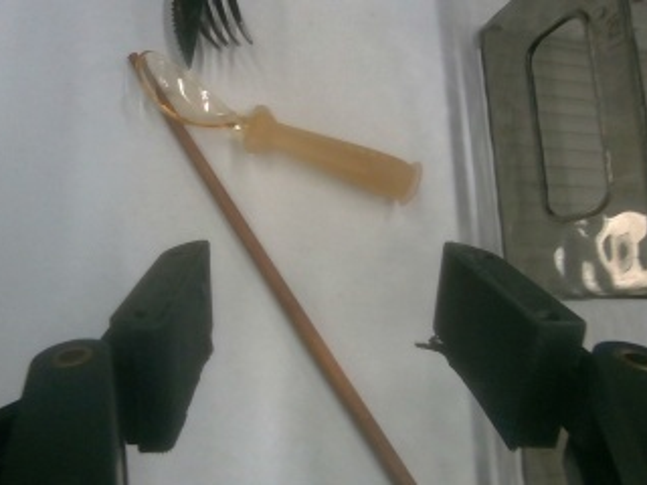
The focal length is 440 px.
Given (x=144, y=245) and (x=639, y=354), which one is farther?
(x=144, y=245)

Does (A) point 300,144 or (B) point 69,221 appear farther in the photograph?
(A) point 300,144

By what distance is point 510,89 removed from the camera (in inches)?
8.77

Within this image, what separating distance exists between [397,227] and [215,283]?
3.53 inches

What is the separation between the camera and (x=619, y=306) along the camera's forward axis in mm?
250

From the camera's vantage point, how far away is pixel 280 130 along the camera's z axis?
7.62 inches

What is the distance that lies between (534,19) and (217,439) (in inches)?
9.07

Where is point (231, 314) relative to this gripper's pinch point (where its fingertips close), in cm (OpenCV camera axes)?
(-3.7, 2.3, 6.9)

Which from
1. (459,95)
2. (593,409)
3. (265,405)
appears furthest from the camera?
(459,95)

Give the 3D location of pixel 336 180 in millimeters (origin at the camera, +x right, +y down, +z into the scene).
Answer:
(6, -29, 206)

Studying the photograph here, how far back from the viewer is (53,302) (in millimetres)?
159

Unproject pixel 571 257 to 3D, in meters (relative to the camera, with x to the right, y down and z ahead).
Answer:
(0.101, 0.006, 0.189)

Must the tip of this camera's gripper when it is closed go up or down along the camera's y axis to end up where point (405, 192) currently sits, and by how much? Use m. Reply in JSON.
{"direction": "up", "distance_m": 0.029}

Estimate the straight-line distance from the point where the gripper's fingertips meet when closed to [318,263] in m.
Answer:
0.085

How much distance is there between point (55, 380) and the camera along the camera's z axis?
0.188 ft

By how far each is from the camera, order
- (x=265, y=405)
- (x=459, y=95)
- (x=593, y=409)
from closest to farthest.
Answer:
(x=593, y=409)
(x=265, y=405)
(x=459, y=95)

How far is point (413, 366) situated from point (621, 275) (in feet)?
0.291

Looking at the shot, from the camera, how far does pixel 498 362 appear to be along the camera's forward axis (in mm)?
81

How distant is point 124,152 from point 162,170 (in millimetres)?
17

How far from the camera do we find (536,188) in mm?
207

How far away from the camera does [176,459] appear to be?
0.167 meters

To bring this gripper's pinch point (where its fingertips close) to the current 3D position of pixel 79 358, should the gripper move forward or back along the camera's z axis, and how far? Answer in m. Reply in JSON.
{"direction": "back", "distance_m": 0.051}

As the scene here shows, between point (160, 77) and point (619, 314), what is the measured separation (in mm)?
262

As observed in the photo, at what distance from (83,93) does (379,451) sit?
19.7cm

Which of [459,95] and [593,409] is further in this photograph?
[459,95]

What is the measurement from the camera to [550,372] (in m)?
0.073

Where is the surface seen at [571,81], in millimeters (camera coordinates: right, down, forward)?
(137, -90, 257)
